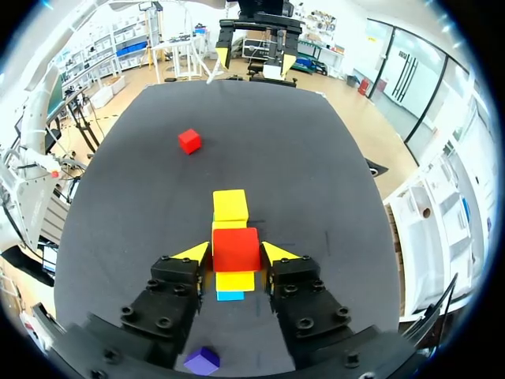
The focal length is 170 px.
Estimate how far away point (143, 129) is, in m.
0.33
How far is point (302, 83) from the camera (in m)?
2.52
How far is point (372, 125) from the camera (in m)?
2.06
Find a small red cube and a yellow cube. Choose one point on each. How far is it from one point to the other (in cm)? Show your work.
Small red cube: pixel (190, 141), depth ~ 28.3 cm
Yellow cube: pixel (230, 203), depth ~ 15.2 cm
Offset across the image ~ 12.4 cm
Depth offset = 28.3 - 15.2 = 13.1 cm
Straight-line distance = sqrt(offset across the image**2 + depth offset**2) = sqrt(12.4**2 + 13.1**2) = 18.0 cm
